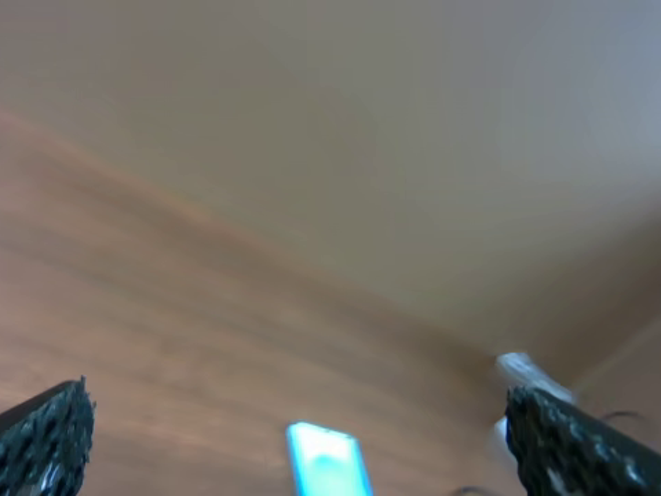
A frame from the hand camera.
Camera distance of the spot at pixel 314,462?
The spot at pixel 314,462 has a depth from the camera of 36.3cm.

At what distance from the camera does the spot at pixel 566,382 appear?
In camera coordinates, the spot at pixel 566,382 has a depth of 104.8cm.

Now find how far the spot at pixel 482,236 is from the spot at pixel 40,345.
Taking depth into account, the spot at pixel 40,345 and the spot at pixel 482,236 are 66.0cm apart.

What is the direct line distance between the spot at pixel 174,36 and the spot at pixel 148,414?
A string stretched from the spot at pixel 174,36 to the spot at pixel 148,414 would measure 41.8cm.

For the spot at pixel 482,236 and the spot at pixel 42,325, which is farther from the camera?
Between the spot at pixel 482,236 and the spot at pixel 42,325, the one lying at greater depth is the spot at pixel 482,236.

